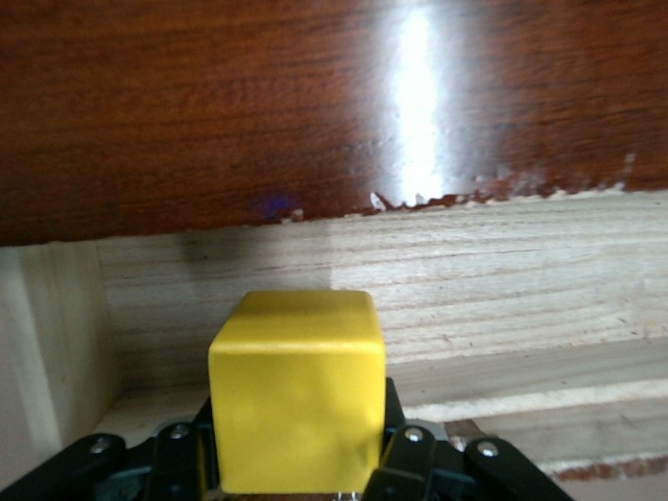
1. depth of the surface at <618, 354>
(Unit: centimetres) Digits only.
20.6
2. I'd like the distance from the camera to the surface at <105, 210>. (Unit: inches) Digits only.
3.7
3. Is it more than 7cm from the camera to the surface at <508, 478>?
Yes.
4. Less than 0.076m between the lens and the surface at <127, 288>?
No.
